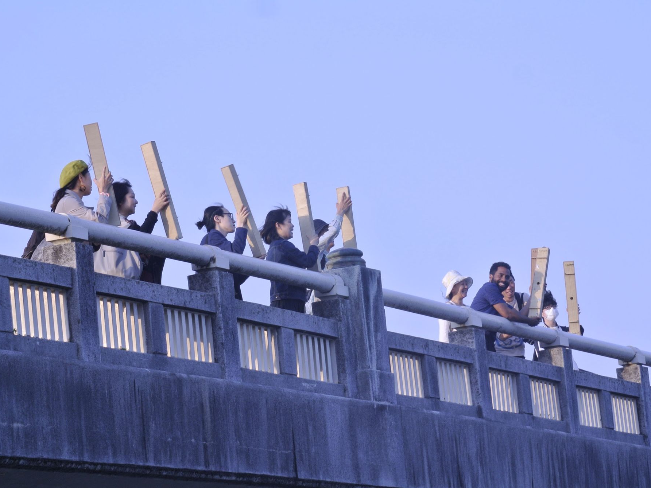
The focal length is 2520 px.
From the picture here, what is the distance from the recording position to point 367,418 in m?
18.1

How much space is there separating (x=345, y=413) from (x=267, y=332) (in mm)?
869

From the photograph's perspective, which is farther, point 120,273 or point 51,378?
point 120,273

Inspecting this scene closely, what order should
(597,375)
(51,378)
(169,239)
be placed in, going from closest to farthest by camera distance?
(51,378)
(169,239)
(597,375)

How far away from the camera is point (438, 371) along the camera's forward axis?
67.1 ft

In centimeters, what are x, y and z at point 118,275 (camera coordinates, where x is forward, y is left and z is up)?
(1620, 133, -20)

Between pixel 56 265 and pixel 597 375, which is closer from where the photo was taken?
pixel 56 265

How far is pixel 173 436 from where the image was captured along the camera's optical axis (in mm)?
14695

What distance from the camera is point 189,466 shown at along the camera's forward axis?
48.4 ft

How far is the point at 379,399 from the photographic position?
18484 millimetres

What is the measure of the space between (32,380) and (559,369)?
11.3m

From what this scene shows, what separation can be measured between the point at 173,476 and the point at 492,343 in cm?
852

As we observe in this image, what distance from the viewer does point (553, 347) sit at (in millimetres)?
24000

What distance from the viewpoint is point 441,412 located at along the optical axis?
19766 mm

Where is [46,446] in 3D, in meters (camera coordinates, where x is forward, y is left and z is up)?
(13.05, 1.44, -1.05)

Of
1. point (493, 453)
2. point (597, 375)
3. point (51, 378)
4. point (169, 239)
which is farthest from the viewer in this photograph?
point (597, 375)

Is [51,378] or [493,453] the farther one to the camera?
[493,453]

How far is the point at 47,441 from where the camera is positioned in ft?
42.9

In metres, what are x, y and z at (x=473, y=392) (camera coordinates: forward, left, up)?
(21.17, -1.24, -1.25)

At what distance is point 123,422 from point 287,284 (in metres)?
4.19

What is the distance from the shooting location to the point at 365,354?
18.6 m

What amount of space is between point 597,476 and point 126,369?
10.1 meters

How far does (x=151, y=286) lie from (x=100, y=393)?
1654mm
